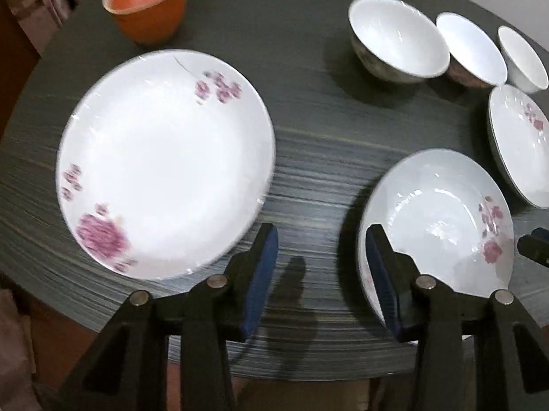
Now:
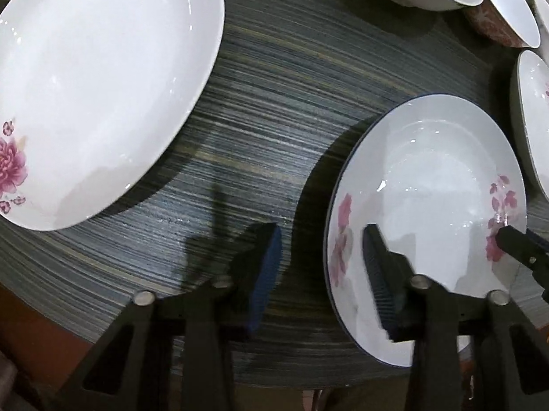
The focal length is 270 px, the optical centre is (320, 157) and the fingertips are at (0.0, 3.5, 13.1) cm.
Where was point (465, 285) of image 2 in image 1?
[469, 287]
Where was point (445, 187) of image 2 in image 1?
[437, 214]
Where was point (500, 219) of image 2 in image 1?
[490, 229]
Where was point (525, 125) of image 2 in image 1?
[500, 152]
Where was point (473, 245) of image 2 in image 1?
[472, 254]
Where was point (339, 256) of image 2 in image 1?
[368, 269]
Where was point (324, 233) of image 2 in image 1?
[356, 257]
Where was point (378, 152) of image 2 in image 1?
[387, 199]
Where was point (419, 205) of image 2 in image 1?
[422, 232]
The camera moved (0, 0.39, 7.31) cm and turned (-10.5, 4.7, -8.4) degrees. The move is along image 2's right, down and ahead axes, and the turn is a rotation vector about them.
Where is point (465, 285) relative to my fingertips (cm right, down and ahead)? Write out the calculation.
Same point in image 1: (469, 287)
Lens distortion: noticeable, but triangulation still works here
Corrected for the turn = (469, 287) rotated by (10.5, -4.7, 8.4) degrees = (417, 243)
Disparity in x = 417 - 465 = -48 px
Pixels from centre = 417 - 320 = 97 px
Depth = (focal length * move right - pixels from centre * move ahead) / disparity = (270 * 0 - 97 * 7.31) / (-48) = (0 - 709.07) / (-48) = -709.07 / (-48) = 14.8 cm
Right of the camera ≈ 9.8 cm
Down from the camera ≈ 8.7 cm
From the fingertips = (right, down, depth) - fingertips = (9.8, 8.7, 14.8) - (0.0, 3.5, 13.1) = (9.8, 5.2, 1.7) cm
Between the fingers? no
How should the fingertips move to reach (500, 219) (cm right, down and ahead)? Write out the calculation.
Same point in image 1: (490, 229)
Lens distortion: noticeable, but triangulation still works here
Corrected for the turn = (490, 229) rotated by (10.5, -4.7, 8.4) degrees = (447, 196)
Disparity in x = 447 - 500 = -53 px
Pixels from centre = 447 - 320 = 127 px
Depth = (focal length * move right - pixels from centre * move ahead) / disparity = (270 * 0 - 127 * 7.31) / (-53) = (0 - 928.37) / (-53) = -928.37 / (-53) = 17.5 cm
Right of the camera ≈ 14.2 cm
Down from the camera ≈ 4.9 cm
From the fingertips = (right, down, depth) - fingertips = (14.2, 4.9, 17.5) - (0.0, 3.5, 13.1) = (14.2, 1.4, 4.4) cm
Between the fingers? no
